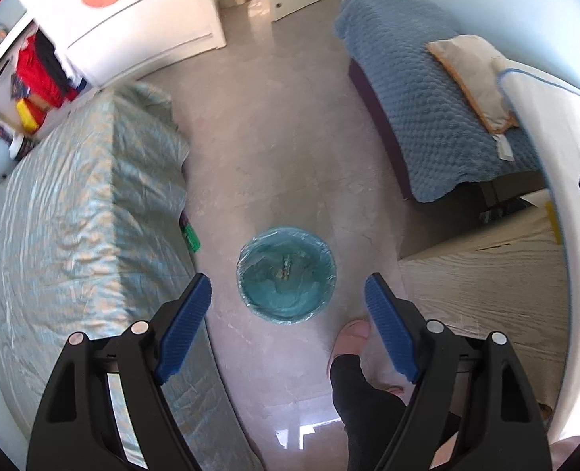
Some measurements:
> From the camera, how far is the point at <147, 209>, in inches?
22.2 inches
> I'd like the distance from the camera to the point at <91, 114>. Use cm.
43.2 centimetres
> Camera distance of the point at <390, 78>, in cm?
55.2 centimetres
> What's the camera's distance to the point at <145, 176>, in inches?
21.9 inches
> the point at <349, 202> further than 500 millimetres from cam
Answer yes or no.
yes
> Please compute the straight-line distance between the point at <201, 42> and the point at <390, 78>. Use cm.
96.9 centimetres
